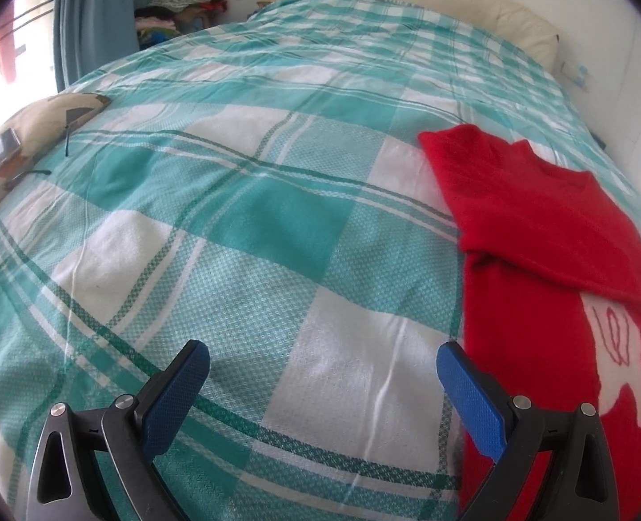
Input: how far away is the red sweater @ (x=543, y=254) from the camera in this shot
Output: 14.8 centimeters
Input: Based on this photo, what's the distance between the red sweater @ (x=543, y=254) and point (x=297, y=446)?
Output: 19.4 centimeters
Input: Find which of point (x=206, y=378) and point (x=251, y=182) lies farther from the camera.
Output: point (x=251, y=182)
